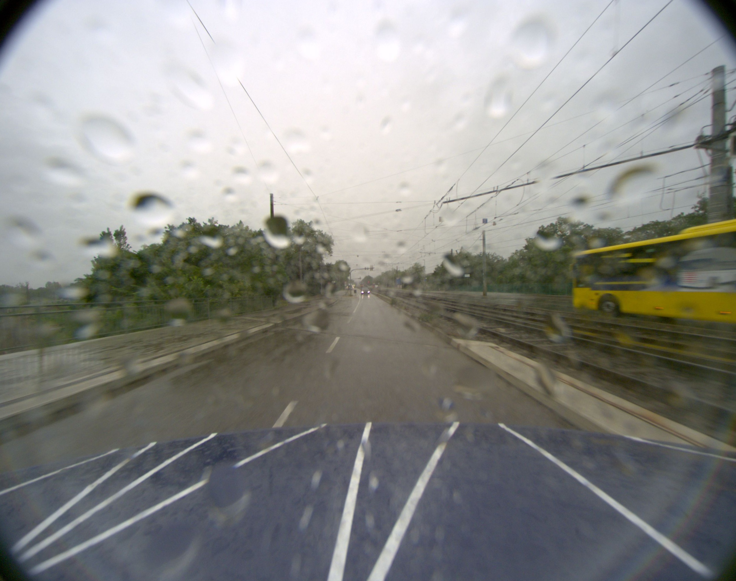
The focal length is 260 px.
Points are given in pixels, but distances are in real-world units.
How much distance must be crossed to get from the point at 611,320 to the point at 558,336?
453 cm

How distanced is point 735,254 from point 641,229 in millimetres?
66913

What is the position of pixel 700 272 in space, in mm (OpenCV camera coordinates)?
(10229, -646, 7981)

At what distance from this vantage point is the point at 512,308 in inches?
663

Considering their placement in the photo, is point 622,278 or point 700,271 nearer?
point 700,271

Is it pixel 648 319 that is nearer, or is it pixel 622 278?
pixel 648 319

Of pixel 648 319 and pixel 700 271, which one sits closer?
pixel 700 271

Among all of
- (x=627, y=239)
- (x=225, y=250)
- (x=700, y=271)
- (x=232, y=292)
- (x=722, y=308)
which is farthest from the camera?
(x=627, y=239)

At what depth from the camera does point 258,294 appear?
22.3m

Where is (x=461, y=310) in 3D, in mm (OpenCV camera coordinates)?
(5815, 1059, 16311)

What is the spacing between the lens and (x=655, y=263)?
356 inches

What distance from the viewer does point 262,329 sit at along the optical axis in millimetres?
10838

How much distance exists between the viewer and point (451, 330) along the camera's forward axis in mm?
9539

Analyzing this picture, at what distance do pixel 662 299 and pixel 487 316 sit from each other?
5778 millimetres

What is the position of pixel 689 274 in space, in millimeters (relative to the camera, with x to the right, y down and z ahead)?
(9998, -602, 8087)

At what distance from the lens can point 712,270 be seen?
7788 mm

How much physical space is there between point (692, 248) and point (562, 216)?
51.9m

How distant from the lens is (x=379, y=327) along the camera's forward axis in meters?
11.2

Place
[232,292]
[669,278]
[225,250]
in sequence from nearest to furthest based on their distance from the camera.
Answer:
[669,278] → [232,292] → [225,250]

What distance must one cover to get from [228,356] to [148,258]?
20153mm

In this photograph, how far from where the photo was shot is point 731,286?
723 cm

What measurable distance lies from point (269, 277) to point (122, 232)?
27.3 meters

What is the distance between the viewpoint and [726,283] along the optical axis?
7319 mm
